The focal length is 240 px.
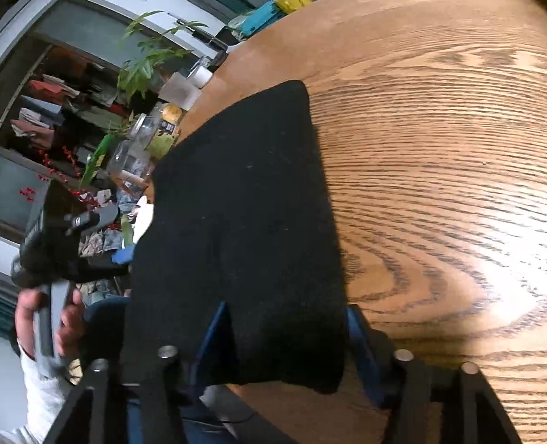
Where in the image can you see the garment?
(250,224)

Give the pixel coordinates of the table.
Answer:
(459, 165)

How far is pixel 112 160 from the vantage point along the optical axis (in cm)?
55.2

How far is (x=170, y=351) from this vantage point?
0.246ft

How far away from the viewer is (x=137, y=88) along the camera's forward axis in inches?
22.72

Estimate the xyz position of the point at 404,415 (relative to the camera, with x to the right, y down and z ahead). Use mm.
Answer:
(34, 50, 42)

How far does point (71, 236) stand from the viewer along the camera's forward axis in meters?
0.164

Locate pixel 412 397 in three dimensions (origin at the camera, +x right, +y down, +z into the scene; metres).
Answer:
(0.040, 0.049, 0.047)

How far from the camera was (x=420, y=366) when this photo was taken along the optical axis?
0.060 meters

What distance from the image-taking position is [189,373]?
6.9 centimetres

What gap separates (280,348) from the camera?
0.130 metres

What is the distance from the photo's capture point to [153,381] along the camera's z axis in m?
0.058
